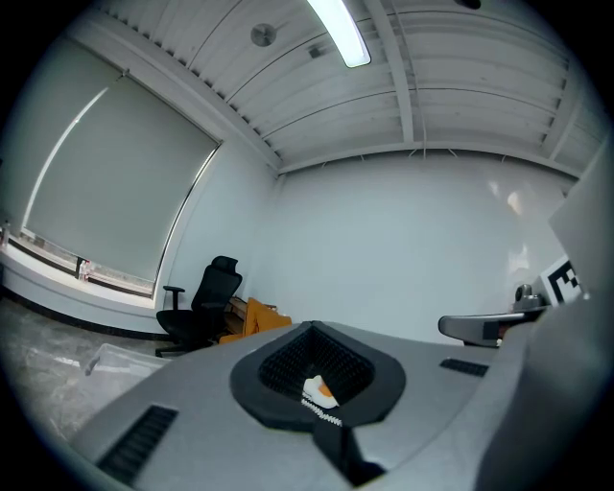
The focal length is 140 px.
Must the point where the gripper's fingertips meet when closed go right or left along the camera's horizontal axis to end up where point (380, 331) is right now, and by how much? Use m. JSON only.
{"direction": "right", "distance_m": 0.533}

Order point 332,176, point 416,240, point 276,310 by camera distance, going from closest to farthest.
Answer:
point 416,240
point 276,310
point 332,176

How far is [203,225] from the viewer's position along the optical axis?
54.21 inches

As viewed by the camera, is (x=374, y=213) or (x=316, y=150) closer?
(x=374, y=213)

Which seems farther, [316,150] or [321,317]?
[316,150]

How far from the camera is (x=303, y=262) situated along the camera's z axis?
1506 millimetres

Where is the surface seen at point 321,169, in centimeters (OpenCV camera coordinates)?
(18.1, -108.3, 185.1)

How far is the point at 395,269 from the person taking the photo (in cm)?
103.5

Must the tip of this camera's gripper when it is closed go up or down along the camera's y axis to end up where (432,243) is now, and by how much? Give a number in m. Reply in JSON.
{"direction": "up", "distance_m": 0.089}

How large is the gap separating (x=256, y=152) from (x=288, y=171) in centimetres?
54.2

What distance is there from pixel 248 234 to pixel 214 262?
23.74 inches

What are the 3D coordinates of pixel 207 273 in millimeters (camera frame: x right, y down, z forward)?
(-1113, 290, 1398)

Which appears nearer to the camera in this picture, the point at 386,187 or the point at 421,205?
the point at 421,205

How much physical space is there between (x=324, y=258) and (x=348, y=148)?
1405mm

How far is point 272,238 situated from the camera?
6.137 ft

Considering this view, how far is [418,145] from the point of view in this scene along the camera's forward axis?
105.3 centimetres

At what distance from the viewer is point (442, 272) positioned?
83.8 cm

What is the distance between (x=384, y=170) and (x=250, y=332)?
77.42 inches

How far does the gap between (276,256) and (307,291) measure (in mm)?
604

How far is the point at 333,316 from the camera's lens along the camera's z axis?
1165 mm

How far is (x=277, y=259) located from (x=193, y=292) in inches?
40.77

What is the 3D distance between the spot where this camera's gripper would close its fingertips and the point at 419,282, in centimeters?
116.3

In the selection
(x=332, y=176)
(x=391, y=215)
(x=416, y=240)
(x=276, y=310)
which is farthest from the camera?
(x=332, y=176)

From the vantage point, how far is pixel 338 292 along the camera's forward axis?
1.220 m

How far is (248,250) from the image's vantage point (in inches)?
73.90

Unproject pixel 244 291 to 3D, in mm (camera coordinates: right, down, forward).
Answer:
(-873, 590, 1823)

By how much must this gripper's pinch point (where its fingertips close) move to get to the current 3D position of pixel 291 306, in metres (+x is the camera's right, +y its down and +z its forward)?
(-0.186, 0.546, 1.297)
